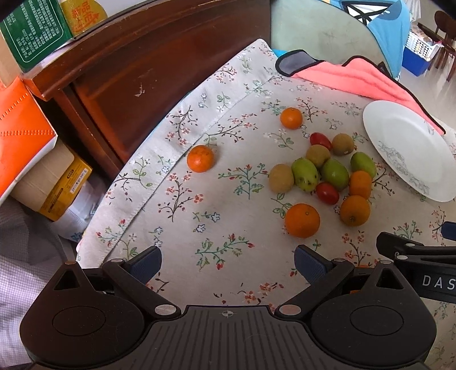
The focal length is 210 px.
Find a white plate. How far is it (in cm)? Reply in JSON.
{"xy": [404, 147], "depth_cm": 23.2}
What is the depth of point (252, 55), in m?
0.324
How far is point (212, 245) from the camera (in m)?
0.198
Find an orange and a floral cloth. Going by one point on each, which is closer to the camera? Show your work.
Orange: at (301, 217), depth ≈ 17.9 cm
Floral cloth: at (216, 224), depth ≈ 20.9 cm
Comparison: 17.9 < 20.9
Answer: orange
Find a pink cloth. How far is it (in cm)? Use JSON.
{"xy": [360, 77], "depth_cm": 28.6}
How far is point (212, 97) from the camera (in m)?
0.286
